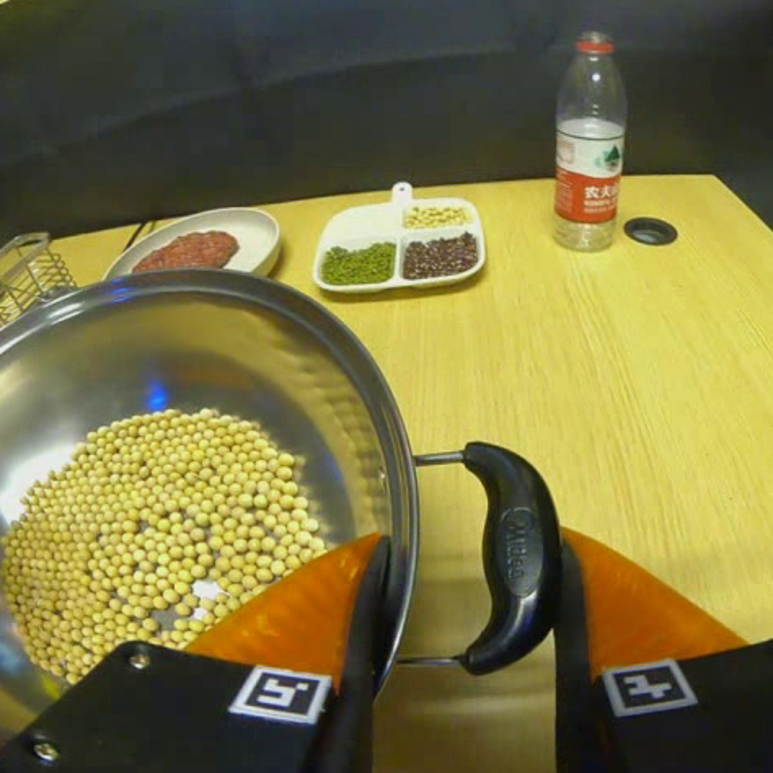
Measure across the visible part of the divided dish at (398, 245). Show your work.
Actual span ≈ 16.3 cm
Opposite edges: (320, 245), (482, 227)
Apparent span = √((482 − 320)² + (245 − 227)²) = 163 px
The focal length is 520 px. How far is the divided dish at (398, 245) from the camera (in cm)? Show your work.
Distance from the camera = focal length × actual span / apparent span = 520 × 16.3 / 163 = 52.0 cm
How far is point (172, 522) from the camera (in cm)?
18.6
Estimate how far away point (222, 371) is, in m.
0.227
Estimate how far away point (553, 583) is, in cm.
10.5
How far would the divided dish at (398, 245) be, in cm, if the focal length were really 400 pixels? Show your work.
Distance from the camera = focal length × actual span / apparent span = 400 × 16.3 / 163 = 40.0 cm
